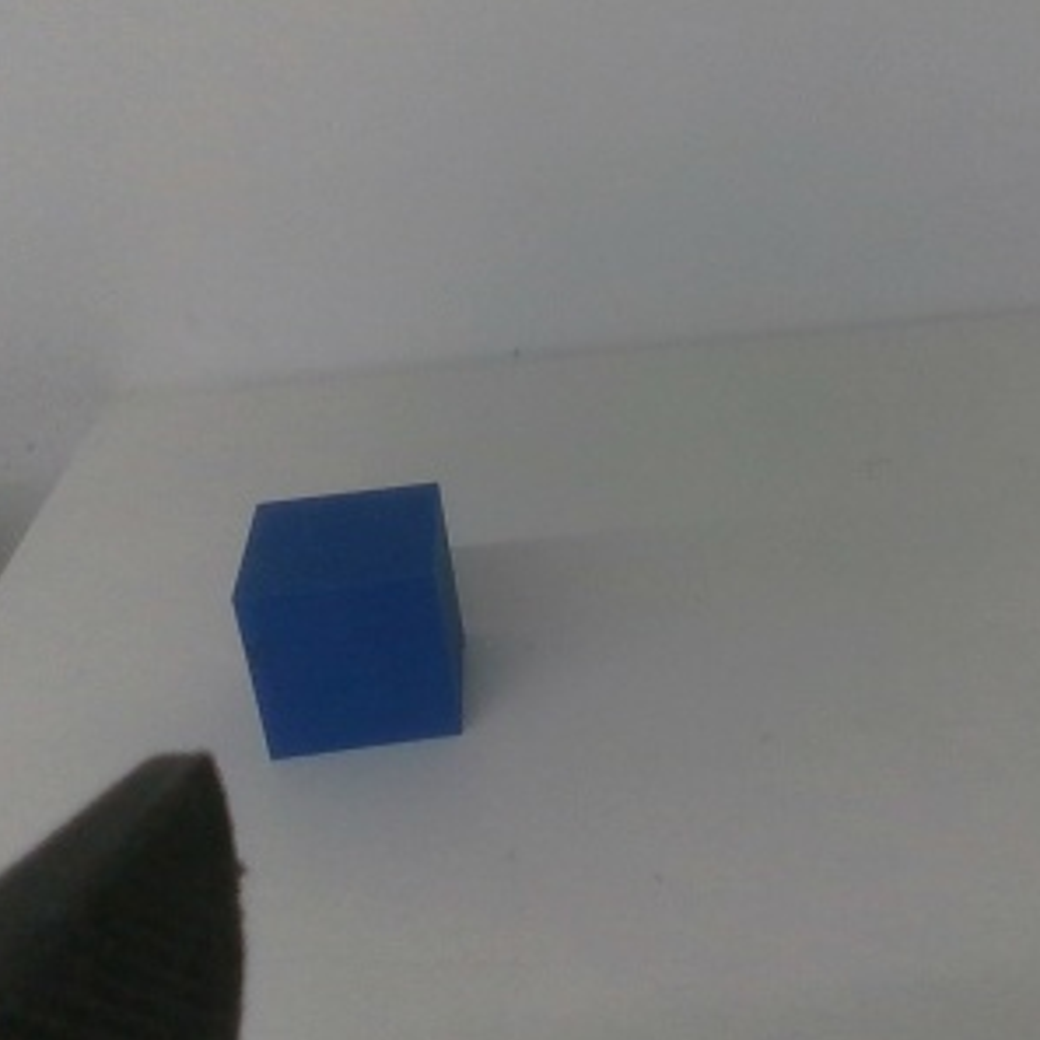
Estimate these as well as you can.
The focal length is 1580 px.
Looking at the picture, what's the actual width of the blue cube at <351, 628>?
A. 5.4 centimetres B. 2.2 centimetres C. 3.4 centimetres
A. 5.4 centimetres
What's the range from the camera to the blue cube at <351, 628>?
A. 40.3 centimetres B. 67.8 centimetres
A. 40.3 centimetres
